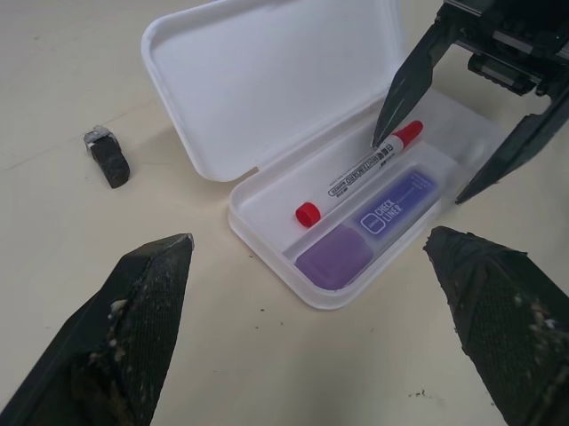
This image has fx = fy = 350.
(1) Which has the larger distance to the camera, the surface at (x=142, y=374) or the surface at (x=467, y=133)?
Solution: The surface at (x=467, y=133)
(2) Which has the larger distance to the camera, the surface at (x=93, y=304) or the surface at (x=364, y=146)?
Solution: The surface at (x=364, y=146)
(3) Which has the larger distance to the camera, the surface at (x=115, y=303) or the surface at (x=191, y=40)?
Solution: The surface at (x=191, y=40)
